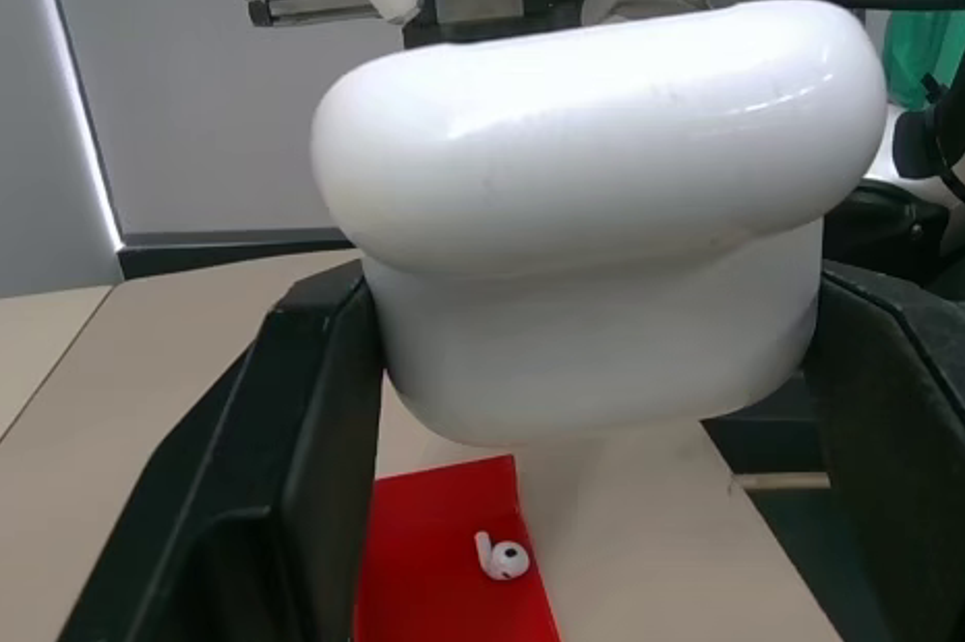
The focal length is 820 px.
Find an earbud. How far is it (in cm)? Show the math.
Location: (504, 560)
Endpoints: (476, 551), (527, 568)
Span in the image = sqrt((527 - 476)**2 + (568 - 551)**2) = 54 px
Real span ~ 2.2 cm
Depth = focal length * real span / span in the image = 820 * 2.2 / 54 = 33.4 cm
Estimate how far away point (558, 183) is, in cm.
7.1
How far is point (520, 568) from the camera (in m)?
0.318
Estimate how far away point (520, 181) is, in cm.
7.1
